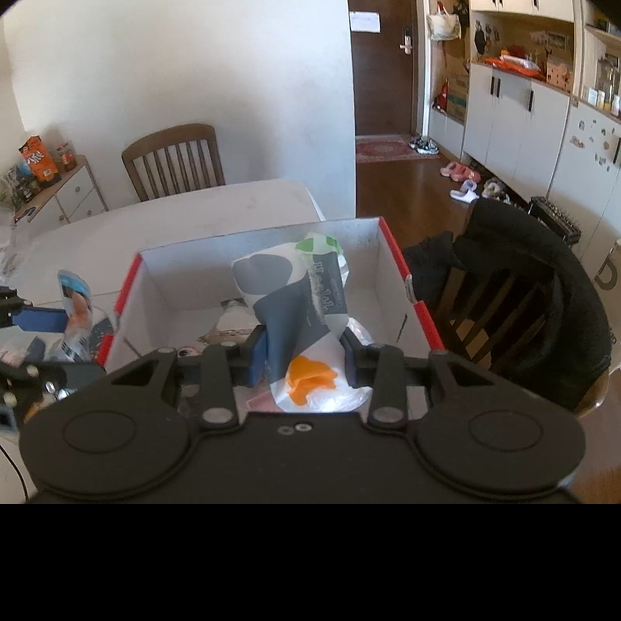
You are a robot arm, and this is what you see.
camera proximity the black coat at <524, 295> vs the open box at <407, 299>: the open box
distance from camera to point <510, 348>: 17.1 inches
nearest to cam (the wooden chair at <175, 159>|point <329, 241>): point <329, 241>
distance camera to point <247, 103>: 41.4 inches
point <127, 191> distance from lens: 48.0 inches
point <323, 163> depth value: 50.6 inches
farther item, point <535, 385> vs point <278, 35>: point <278, 35>
